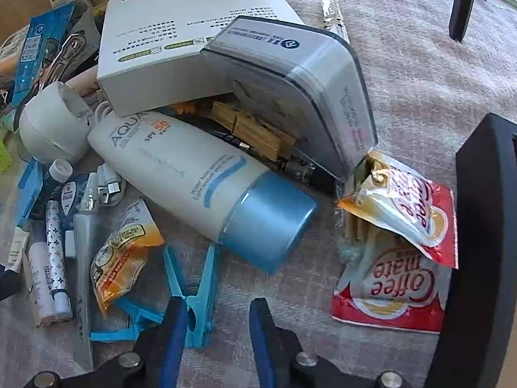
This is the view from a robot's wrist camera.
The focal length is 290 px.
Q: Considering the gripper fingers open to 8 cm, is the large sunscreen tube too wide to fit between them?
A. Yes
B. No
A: B
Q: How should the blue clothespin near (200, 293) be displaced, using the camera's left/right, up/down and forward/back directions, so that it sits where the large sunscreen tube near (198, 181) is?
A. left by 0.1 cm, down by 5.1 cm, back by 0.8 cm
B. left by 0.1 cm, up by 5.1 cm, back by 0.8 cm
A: B
